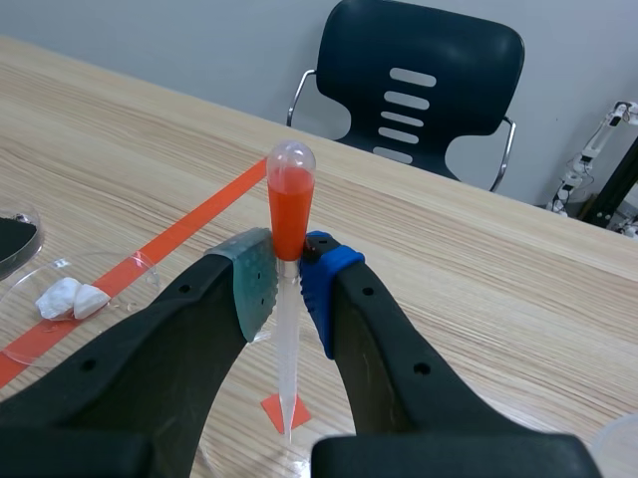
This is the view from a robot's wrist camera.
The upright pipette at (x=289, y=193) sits 0.085 m from the camera.
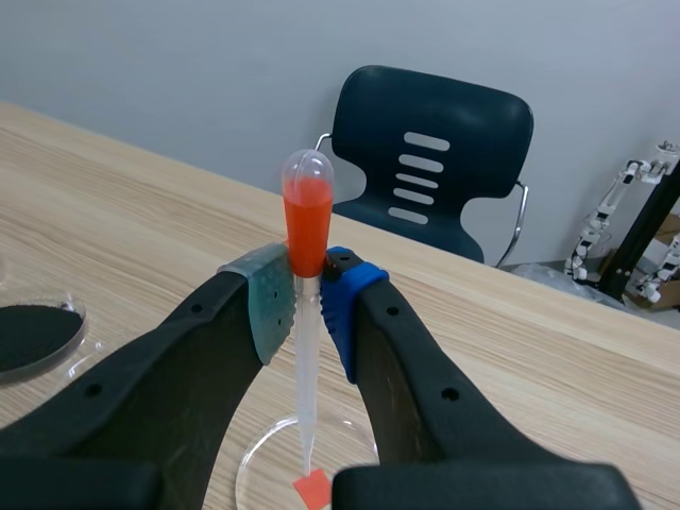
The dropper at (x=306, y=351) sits 0.121 m from the camera.
